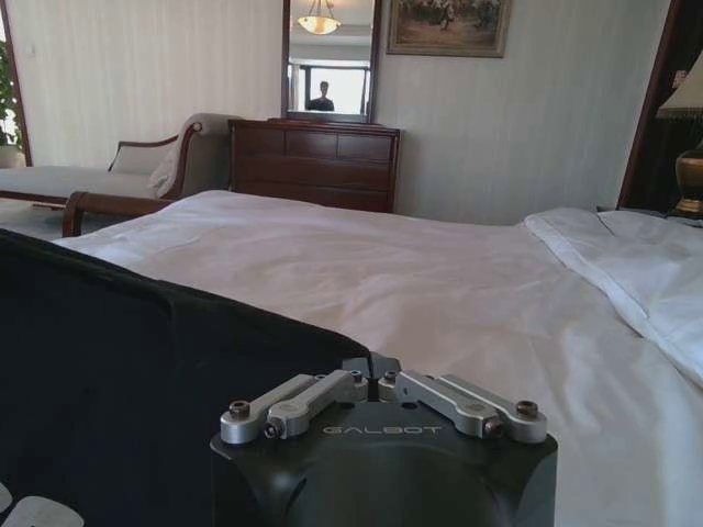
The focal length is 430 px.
[request] Find the depth of the spot at pixel (360, 23).
A) 1.27 meters
B) 1.93 meters
C) 2.93 meters
[reply] C)
[request] Now find how far the spot at pixel (360, 23) is from the spot at pixel (236, 189).
A) 0.79 meters
B) 1.43 meters
[reply] B)
[request] How far do you reckon the spot at pixel (76, 89) is from the spot at pixel (494, 115)?
A) 3.31 meters
B) 0.93 meters
C) 6.22 meters
D) 1.76 meters
[reply] A)
[request] The spot at pixel (247, 174) is how far from the camera?
A) 4.85 meters
B) 8.00 meters
C) 2.94 meters
D) 13.20 meters
[reply] C)
[request] What's the camera's distance to the spot at pixel (347, 66)?
A) 1.93 meters
B) 1.22 meters
C) 3.04 meters
[reply] C)
[request] What's the camera's distance to the spot at pixel (76, 89)?
A) 3.49 meters
B) 2.10 meters
[reply] A)
[request] Camera distance of the spot at pixel (494, 115)?
A) 6.02 meters
B) 2.99 meters
C) 12.11 meters
D) 24.37 meters
[reply] B)
